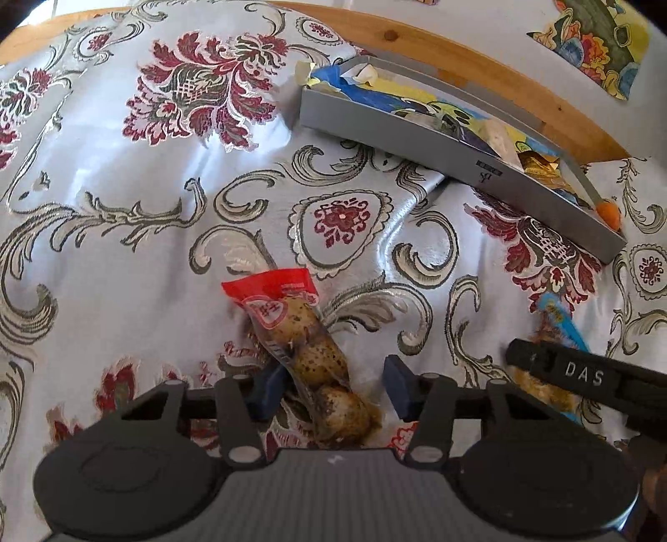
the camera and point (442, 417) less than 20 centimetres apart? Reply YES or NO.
YES
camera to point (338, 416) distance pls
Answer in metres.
Roughly 0.128 metres.
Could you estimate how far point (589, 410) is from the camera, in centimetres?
Roughly 16.7 centimetres.
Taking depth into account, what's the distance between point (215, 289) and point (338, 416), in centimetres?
10.1 centimetres
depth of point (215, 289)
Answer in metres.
Roughly 0.172 metres.
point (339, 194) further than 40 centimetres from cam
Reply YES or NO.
NO
